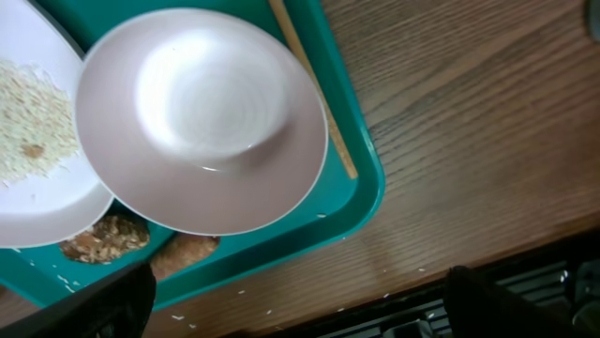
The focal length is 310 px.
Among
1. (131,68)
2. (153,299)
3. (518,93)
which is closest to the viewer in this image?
(153,299)

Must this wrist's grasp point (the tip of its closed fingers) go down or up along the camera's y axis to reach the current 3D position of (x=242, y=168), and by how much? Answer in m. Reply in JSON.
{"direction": "up", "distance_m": 0.035}

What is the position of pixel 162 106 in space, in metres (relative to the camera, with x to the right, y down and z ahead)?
(-0.081, -0.037, 0.178)

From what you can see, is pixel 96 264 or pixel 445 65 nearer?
pixel 445 65

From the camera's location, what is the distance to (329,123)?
194 millimetres

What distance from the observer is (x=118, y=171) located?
0.528 feet

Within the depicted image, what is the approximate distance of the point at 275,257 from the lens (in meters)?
0.242

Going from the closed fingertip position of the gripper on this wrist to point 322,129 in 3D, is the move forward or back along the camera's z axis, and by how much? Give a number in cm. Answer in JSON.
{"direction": "forward", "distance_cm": 5.5}

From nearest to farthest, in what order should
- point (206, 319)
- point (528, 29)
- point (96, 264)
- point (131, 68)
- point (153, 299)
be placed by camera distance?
point (153, 299) → point (131, 68) → point (528, 29) → point (96, 264) → point (206, 319)

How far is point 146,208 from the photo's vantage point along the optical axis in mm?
170

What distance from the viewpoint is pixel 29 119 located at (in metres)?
0.174

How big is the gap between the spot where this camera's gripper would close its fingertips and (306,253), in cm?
17.1

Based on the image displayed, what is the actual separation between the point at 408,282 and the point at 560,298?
0.140 meters

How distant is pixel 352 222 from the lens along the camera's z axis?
0.227 metres

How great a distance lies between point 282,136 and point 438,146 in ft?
0.364

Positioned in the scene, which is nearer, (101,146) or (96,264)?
(101,146)

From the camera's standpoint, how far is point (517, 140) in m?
0.214

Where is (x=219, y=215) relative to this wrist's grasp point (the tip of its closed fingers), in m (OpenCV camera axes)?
(-0.049, -0.006, 0.090)

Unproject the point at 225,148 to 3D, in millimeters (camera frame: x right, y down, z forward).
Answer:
(-49, -14, 197)

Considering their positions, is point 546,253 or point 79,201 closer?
point 79,201

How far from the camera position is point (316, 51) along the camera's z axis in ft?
0.551

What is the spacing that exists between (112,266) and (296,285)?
16.0cm

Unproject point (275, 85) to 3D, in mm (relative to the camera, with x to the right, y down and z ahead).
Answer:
(-15, -48, 176)

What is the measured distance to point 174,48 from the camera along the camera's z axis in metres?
0.159

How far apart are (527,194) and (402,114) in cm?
13.4

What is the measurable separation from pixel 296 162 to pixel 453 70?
11.2cm

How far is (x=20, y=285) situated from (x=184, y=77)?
0.231 m
